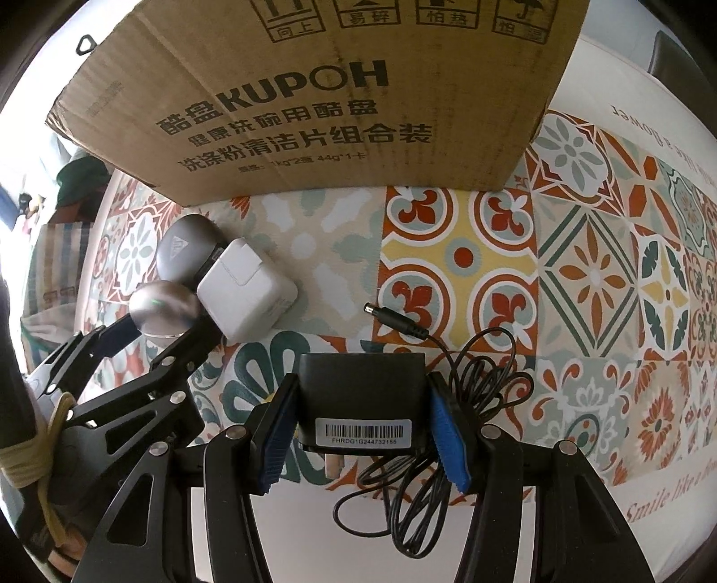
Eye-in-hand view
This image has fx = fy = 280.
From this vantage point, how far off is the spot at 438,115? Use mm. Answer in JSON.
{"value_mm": 85}
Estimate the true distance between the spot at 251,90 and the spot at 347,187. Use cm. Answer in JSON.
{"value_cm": 9.0}
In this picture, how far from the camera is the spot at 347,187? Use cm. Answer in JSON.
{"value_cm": 15.5}
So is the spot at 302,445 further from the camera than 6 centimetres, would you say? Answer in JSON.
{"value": true}
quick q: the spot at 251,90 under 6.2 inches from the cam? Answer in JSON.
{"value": true}
